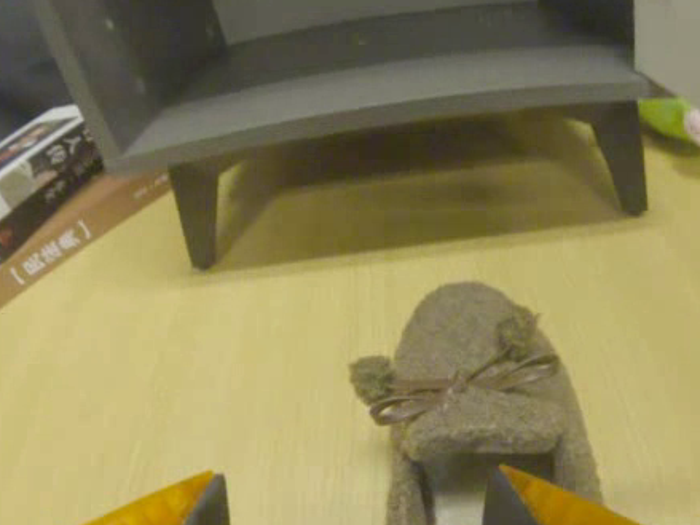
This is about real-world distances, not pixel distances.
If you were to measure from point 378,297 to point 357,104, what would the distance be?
14.1 centimetres

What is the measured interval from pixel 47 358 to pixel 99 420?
0.110 metres

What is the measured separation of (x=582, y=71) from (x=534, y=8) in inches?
7.59

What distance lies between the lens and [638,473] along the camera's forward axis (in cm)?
19.1

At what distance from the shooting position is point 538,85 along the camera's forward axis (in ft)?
0.881

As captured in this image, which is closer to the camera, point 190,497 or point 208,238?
point 190,497

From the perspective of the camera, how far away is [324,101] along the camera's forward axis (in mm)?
302

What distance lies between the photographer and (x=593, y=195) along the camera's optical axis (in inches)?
15.26

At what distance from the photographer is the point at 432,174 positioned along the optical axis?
456mm

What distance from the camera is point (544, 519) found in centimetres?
10.7

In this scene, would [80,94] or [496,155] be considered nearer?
[80,94]

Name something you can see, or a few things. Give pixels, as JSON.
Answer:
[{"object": "thin brown bow", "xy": [464, 388]}]

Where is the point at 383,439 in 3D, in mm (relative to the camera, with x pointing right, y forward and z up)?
(17, 243, -100)

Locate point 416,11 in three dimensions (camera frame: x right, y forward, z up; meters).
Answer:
(0.065, 0.458, 0.284)

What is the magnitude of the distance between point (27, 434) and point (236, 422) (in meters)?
0.158

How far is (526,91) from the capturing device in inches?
10.66

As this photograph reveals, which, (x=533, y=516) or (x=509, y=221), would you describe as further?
(x=509, y=221)

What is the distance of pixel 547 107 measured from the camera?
30.1 cm
